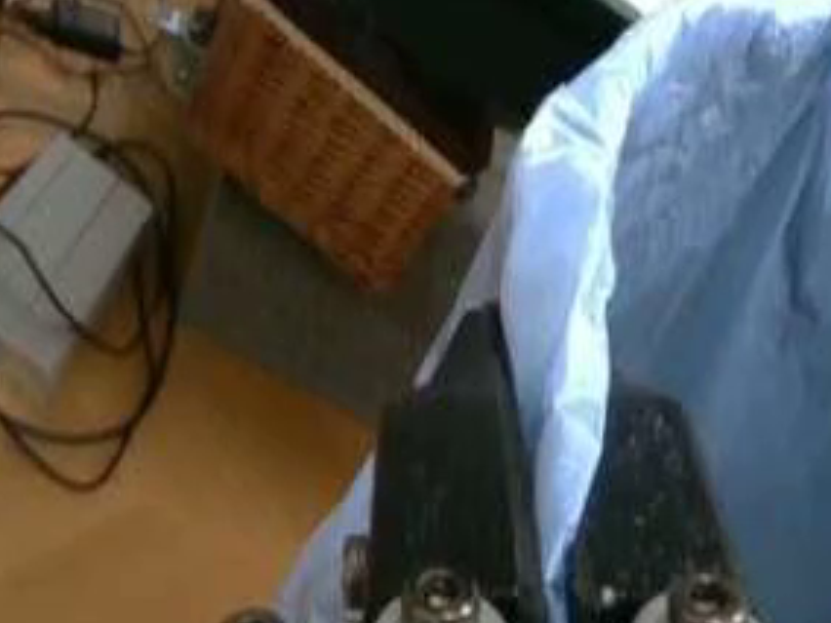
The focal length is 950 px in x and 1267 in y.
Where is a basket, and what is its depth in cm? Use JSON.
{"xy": [288, 121], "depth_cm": 105.4}
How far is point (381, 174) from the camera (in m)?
1.077
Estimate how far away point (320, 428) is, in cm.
117.2
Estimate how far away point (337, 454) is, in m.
1.168
